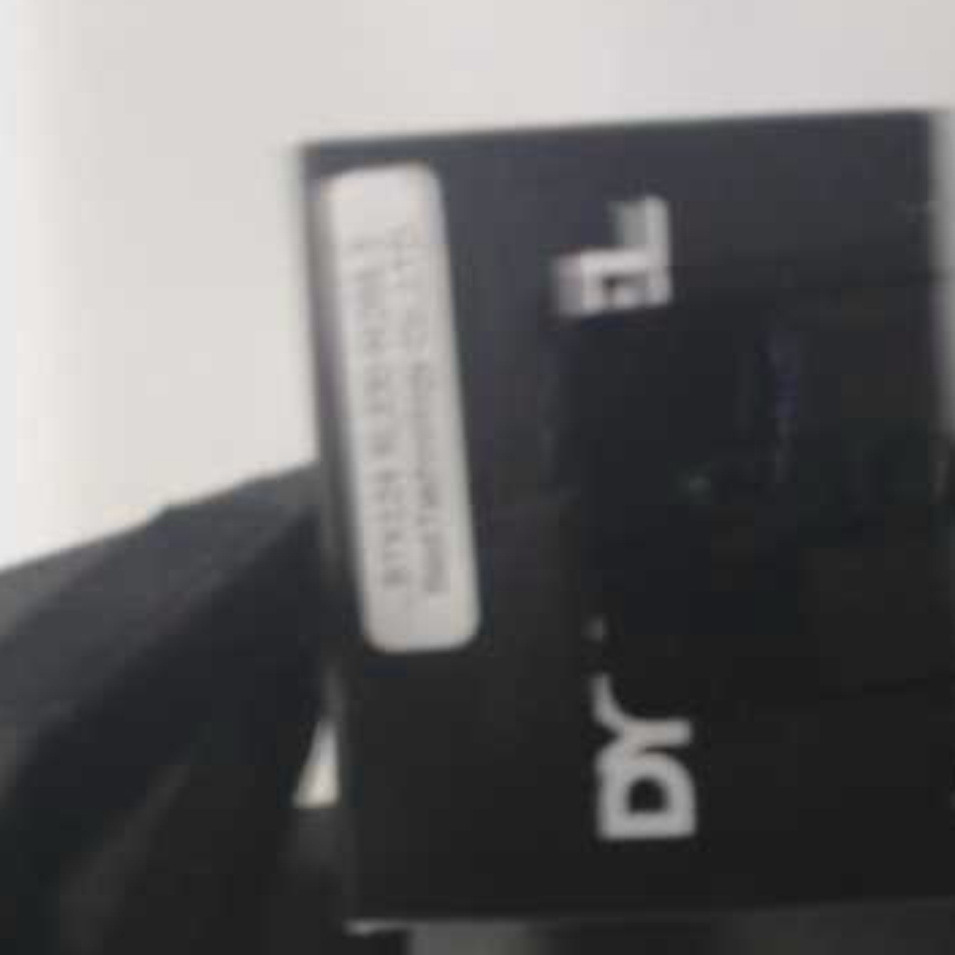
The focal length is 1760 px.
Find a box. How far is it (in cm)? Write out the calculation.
Location: (644, 514)
Edges: (620, 127), (667, 910)
Size in the image = sqrt((667 - 620)^2 + (910 - 127)^2) = 784 px
Physical size ≈ 5.8 cm
Depth = focal length * physical size / size in the image = 1760 * 5.8 / 784 = 13.0 cm
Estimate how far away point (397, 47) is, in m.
0.182
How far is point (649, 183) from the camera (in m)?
0.128
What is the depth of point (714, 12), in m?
0.181
